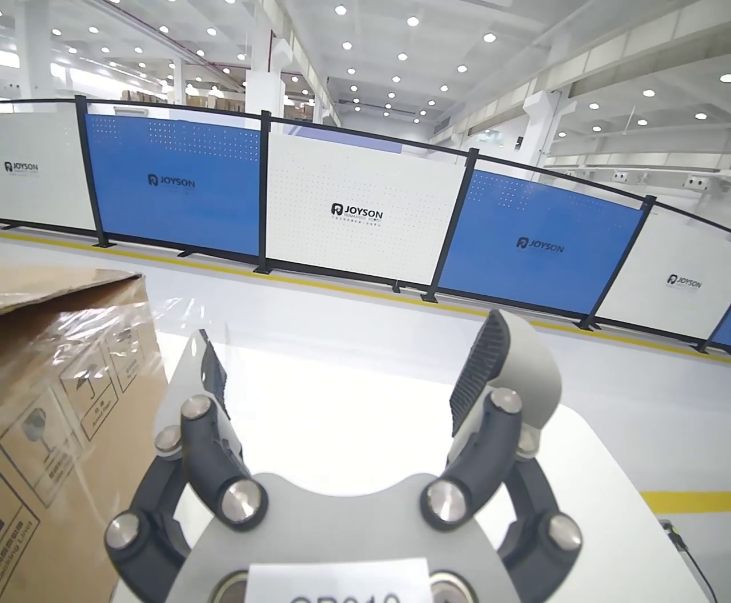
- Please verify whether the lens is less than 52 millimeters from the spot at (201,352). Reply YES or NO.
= NO
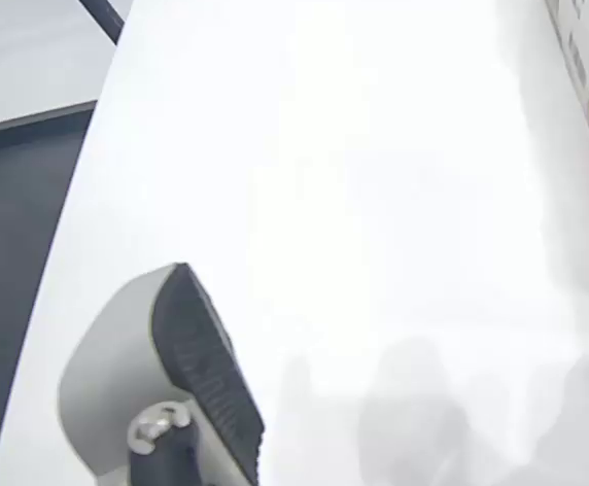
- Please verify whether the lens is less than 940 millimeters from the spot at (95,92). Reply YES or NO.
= NO
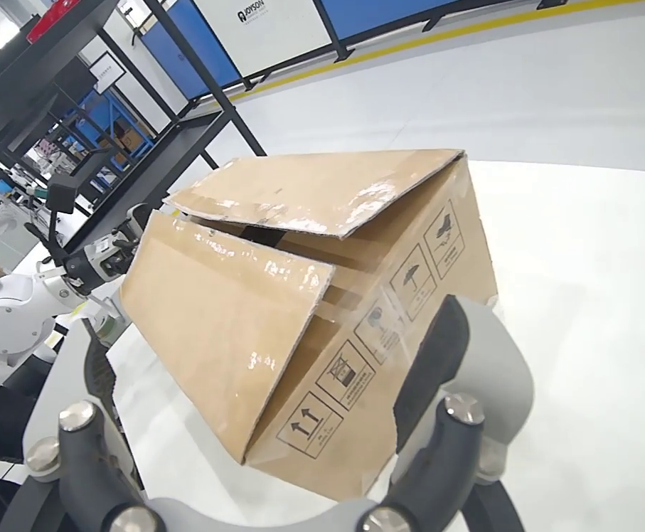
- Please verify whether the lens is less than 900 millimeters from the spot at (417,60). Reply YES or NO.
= NO
